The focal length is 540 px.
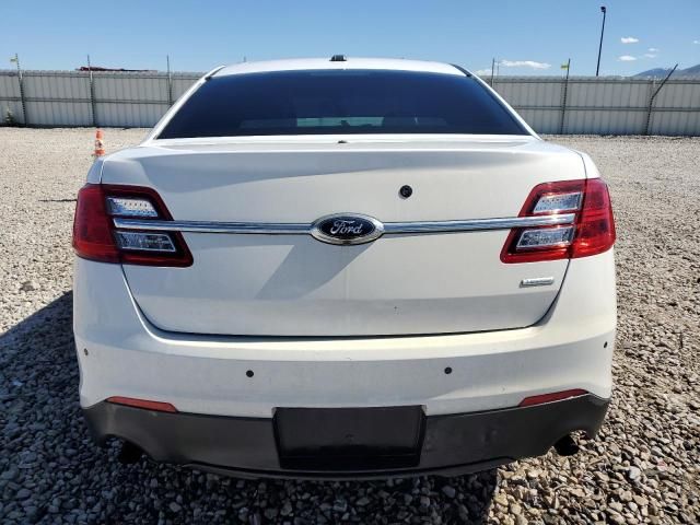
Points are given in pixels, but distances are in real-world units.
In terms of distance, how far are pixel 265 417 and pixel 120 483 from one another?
1001 mm

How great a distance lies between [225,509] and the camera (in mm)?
1966

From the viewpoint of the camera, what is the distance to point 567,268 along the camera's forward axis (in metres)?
1.53

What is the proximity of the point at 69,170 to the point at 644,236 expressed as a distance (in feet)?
37.7

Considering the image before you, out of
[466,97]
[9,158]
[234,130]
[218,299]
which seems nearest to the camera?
[218,299]

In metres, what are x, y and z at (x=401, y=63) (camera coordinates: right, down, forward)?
(0.27, -1.05, 2.84)

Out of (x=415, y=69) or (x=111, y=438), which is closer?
(x=111, y=438)

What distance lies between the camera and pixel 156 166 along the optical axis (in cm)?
148

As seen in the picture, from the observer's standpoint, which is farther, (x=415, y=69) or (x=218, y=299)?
(x=415, y=69)

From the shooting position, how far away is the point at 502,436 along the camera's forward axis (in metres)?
1.55

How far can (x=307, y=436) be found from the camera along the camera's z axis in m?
1.50

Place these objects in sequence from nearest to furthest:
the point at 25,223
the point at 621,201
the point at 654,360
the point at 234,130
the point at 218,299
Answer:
the point at 218,299 → the point at 234,130 → the point at 654,360 → the point at 25,223 → the point at 621,201

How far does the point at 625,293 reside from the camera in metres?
4.30

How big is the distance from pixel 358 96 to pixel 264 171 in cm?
111

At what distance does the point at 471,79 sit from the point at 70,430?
99.1 inches

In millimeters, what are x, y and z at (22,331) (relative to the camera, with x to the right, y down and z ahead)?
(-2098, 445, 3457)

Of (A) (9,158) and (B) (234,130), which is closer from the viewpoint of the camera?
(B) (234,130)

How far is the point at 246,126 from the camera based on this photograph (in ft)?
7.01

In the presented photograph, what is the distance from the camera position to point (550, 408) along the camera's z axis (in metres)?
1.56

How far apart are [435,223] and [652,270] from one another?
14.3 feet

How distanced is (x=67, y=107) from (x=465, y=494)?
99.7 feet

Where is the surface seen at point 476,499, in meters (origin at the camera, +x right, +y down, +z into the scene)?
(0.47, 0.89, 2.02)

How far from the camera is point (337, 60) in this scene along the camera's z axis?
9.48 feet
